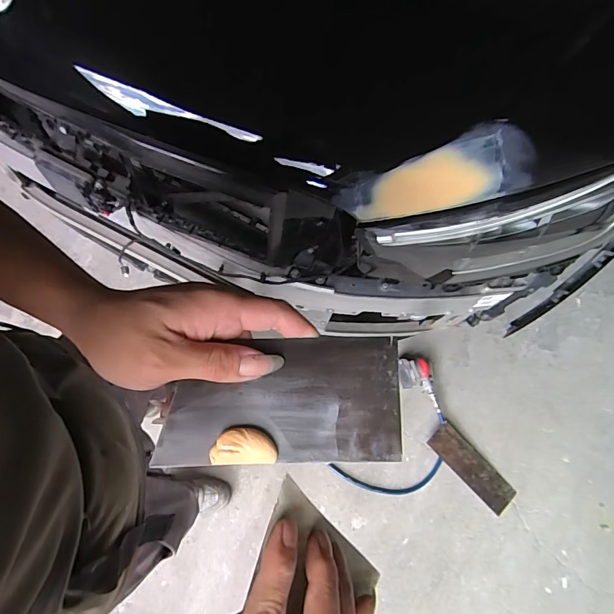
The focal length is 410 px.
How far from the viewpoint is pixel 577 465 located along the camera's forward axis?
1.370 m

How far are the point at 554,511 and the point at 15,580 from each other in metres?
1.494

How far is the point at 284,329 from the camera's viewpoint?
0.819ft

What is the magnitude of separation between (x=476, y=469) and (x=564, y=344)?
22.44 inches

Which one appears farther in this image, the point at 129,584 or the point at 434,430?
the point at 434,430

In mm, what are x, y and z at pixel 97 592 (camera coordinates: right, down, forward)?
(-180, 246, 328)

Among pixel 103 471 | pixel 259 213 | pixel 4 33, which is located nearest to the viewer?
pixel 103 471

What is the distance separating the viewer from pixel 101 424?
37.5 centimetres

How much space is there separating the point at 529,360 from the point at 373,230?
1.134 metres

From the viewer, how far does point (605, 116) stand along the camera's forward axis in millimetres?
598

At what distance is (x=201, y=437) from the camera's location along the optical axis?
23.5cm

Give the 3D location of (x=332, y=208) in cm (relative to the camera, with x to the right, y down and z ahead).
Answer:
(3.5, -14.2, 62.2)

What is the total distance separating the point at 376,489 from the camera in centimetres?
125.5

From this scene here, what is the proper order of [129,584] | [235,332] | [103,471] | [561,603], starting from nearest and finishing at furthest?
1. [235,332]
2. [103,471]
3. [129,584]
4. [561,603]

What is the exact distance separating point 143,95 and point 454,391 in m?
1.247

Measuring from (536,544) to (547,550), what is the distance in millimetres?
35

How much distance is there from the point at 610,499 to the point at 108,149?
1696 mm

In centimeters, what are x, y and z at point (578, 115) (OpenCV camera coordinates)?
(37.0, -26.0, 60.8)

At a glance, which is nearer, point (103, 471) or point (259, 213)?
point (103, 471)

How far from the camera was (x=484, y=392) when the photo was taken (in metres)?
1.405

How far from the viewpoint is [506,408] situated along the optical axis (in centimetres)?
138.6

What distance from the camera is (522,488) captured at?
1.303 meters

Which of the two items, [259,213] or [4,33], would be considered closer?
[4,33]
